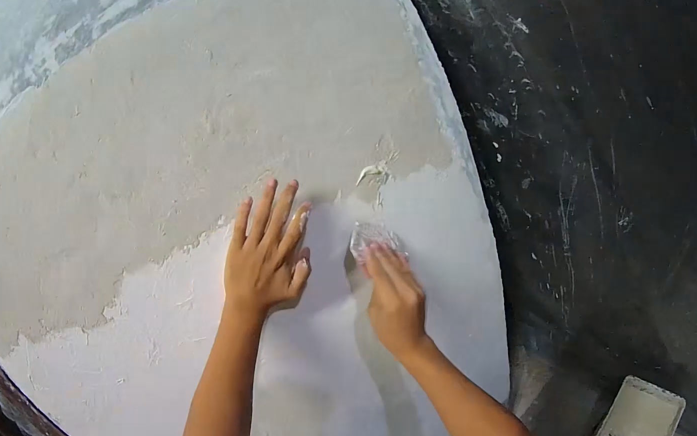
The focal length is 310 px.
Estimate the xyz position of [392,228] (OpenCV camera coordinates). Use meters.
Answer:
(0.068, 0.016, 0.473)

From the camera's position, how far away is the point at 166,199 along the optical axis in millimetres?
318

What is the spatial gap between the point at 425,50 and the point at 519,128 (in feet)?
0.844

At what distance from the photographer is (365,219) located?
44.6 cm

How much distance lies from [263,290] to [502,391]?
89.4 cm

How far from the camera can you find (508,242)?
851 millimetres

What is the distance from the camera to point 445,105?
0.493 meters

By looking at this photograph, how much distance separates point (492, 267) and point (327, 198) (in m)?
0.421

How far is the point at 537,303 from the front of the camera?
0.937 m

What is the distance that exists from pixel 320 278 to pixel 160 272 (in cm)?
22.1

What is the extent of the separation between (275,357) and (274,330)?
0.047m

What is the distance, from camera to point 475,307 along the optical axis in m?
0.618

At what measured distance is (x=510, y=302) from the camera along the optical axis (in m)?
1.129

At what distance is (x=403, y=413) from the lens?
0.578 metres

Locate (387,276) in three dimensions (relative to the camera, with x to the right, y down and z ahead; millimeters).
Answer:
(48, 72, 374)

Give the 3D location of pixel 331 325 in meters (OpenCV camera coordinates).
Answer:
(-0.026, 0.162, 0.447)

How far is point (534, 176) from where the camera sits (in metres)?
0.605

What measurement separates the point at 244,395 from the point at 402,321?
0.197m
